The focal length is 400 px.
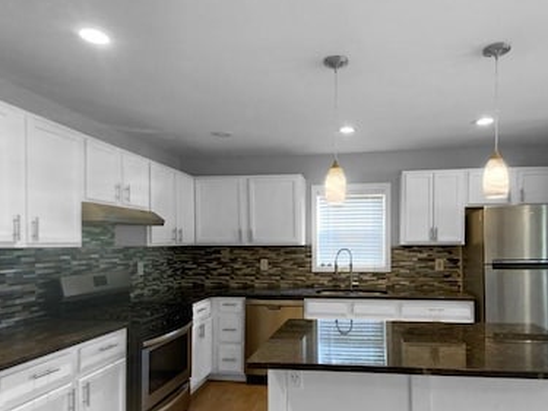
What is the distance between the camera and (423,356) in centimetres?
169

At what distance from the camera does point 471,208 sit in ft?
13.0

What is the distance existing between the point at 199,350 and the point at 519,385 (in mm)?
2924

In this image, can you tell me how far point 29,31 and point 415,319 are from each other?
352cm

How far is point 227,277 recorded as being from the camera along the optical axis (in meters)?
4.86

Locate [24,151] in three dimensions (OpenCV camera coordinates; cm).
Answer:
(-134, -27, 240)

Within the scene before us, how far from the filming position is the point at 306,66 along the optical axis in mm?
2461

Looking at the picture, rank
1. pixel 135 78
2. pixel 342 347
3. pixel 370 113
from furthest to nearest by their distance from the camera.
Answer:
pixel 370 113 > pixel 135 78 > pixel 342 347

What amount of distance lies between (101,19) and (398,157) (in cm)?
332

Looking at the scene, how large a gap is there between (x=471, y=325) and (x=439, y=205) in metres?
1.94

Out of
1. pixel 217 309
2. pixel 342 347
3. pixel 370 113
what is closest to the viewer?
pixel 342 347

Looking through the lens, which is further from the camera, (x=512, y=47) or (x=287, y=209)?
(x=287, y=209)

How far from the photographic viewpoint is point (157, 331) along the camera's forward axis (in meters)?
2.84

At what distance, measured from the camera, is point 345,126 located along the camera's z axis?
3.62m

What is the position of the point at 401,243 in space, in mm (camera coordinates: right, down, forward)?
(1383, 420, 4191)

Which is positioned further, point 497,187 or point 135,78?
point 135,78

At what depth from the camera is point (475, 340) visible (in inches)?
77.3

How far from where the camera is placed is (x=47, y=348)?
6.65 feet

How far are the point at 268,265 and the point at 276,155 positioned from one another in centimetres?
130

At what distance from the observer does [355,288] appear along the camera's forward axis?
4.38 m

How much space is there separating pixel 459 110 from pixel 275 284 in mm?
2712

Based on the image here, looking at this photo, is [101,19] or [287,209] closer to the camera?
[101,19]

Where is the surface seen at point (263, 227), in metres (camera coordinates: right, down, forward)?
(-0.09, 0.27, 4.55)
